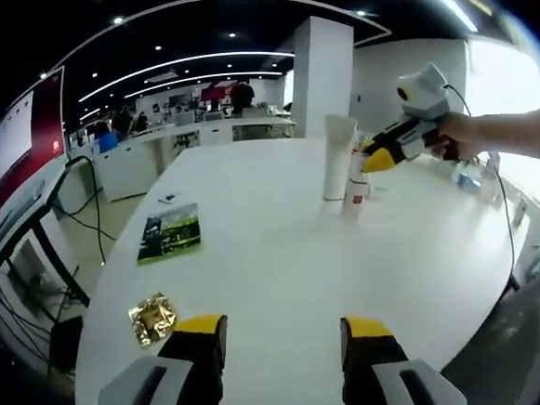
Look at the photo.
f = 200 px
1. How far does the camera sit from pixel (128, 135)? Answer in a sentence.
In this image, the depth of pixel (128, 135) is roughly 3742 millimeters.
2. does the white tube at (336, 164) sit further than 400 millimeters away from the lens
no
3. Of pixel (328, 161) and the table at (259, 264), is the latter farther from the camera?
no
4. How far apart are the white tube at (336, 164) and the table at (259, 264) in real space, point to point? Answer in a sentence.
The distance of the white tube at (336, 164) from the table at (259, 264) is about 206 millimeters.
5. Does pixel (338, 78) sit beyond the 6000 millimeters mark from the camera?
no
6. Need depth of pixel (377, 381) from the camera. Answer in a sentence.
Measured from the camera, pixel (377, 381) is 38 millimeters away.
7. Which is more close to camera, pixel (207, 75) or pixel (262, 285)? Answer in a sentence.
Of the two, pixel (207, 75) and pixel (262, 285), the one nearest the camera is pixel (262, 285).
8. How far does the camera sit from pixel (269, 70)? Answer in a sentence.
By my estimate, pixel (269, 70) is 5099 millimeters from the camera.
